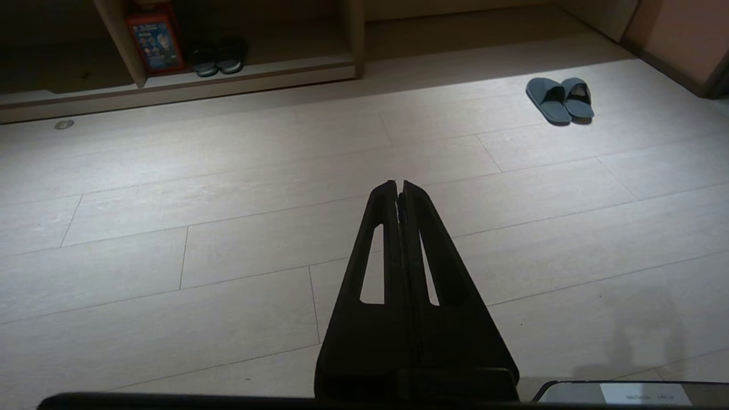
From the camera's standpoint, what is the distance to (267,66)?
139.8cm

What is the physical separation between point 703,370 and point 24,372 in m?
1.309

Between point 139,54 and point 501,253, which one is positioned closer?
point 501,253

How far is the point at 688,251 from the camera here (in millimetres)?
885

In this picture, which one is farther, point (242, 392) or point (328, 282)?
point (328, 282)

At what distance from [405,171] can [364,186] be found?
14.1cm

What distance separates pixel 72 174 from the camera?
3.594ft

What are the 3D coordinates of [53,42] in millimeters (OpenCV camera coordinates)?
(-1318, -699, 1536)

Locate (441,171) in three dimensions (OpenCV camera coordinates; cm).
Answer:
(22.4, -11.1, 109.5)

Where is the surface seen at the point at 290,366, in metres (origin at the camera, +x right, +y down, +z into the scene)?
(-0.146, 0.307, 0.713)

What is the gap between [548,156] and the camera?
1.134 metres

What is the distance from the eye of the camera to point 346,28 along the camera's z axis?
4.759 feet

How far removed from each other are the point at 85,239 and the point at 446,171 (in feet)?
3.241

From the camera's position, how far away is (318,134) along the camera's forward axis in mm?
1223

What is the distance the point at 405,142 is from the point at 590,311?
2.276ft

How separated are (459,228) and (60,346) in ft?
3.003

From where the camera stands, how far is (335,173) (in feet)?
3.582

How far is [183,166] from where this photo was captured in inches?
44.01

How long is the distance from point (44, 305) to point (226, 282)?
0.398 m

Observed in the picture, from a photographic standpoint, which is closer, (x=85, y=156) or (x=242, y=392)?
(x=242, y=392)

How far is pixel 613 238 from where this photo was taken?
915mm

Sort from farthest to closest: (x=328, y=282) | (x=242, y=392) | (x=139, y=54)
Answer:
1. (x=139, y=54)
2. (x=328, y=282)
3. (x=242, y=392)

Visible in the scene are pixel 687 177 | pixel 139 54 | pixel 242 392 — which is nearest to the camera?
pixel 242 392
